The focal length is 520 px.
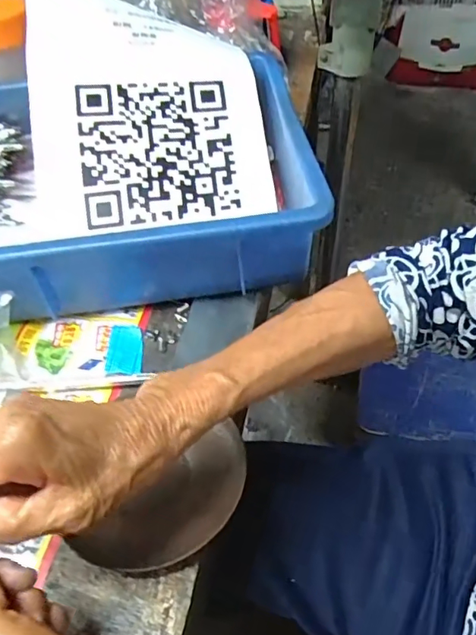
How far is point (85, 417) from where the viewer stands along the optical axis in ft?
0.752

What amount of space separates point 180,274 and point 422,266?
0.586ft

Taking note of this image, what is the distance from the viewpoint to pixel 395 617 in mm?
337

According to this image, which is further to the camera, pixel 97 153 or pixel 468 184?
pixel 468 184

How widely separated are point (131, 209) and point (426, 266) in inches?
11.02

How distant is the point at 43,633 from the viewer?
0.185 m

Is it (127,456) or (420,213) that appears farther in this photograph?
(420,213)

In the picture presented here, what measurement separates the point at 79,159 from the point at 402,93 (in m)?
2.363

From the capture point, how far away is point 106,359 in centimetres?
38.9

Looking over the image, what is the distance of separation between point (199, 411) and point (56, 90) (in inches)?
15.68

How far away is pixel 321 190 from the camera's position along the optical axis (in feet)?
1.234

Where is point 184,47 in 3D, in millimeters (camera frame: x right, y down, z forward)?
(-55, -277, 557)

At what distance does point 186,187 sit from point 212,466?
0.915ft

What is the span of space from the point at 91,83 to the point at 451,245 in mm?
387

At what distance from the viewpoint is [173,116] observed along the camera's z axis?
0.511 meters

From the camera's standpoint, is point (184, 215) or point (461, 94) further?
point (461, 94)

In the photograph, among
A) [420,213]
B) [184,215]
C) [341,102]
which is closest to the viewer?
[184,215]

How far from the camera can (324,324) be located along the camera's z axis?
0.287m

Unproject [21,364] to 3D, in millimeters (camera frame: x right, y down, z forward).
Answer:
(-161, 35, 388)

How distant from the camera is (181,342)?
396 millimetres

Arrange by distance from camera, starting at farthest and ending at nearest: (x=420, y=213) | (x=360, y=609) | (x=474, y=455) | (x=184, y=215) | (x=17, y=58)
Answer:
(x=420, y=213) > (x=17, y=58) > (x=184, y=215) > (x=474, y=455) > (x=360, y=609)

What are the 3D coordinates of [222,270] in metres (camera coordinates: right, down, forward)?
(-0.012, -0.035, 0.395)

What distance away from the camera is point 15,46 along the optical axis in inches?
21.52
